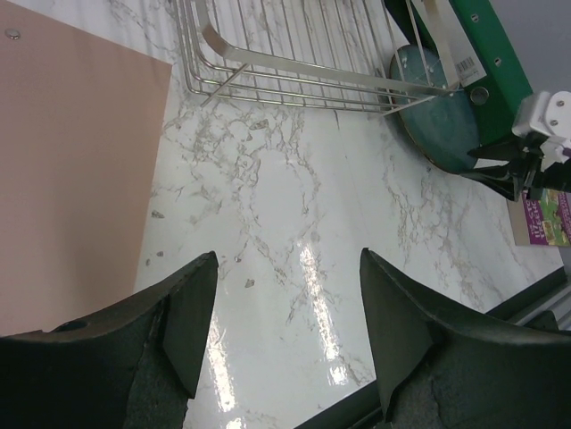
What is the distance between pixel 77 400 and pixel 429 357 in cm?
6.7

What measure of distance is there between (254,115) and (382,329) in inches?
12.20

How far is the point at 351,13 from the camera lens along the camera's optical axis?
0.508 meters

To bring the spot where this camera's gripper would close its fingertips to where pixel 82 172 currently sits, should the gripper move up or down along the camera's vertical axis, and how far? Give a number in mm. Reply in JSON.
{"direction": "up", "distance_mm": 51}

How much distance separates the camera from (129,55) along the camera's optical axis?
0.293 metres

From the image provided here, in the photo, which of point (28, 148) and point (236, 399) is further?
point (236, 399)

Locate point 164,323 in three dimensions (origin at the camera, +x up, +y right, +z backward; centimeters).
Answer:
(-2.7, -3.2, -8.8)

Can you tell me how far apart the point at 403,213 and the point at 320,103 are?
182 mm

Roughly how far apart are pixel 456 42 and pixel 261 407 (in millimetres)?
594

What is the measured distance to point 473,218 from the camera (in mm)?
558

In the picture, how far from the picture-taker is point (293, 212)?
14.80 inches

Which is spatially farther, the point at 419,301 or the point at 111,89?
the point at 111,89

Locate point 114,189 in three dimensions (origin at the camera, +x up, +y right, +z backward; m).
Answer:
(0.021, -0.138, -0.274)

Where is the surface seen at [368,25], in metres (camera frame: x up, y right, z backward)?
(0.288, 0.117, -0.524)

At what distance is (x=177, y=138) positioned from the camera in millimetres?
325

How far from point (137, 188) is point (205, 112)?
0.110 m

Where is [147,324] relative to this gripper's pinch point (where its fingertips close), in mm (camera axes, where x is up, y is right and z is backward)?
(-6, -31, 71)

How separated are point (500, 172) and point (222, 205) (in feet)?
1.109

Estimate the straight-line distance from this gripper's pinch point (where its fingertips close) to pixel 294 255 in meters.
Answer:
0.217

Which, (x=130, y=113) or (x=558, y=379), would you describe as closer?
(x=558, y=379)

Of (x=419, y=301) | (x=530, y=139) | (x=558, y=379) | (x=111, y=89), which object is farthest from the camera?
(x=530, y=139)

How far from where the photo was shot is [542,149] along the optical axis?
13.61 inches

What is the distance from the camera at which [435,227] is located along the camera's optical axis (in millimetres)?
501

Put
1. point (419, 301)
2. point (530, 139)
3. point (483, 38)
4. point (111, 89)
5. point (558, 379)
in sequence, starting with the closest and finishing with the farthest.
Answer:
point (558, 379) → point (419, 301) → point (111, 89) → point (530, 139) → point (483, 38)

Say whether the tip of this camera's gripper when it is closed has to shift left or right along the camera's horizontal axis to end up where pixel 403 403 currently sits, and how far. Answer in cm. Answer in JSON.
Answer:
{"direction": "right", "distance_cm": 3.1}

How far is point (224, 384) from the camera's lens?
29.8 centimetres

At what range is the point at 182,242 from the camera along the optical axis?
30.6cm
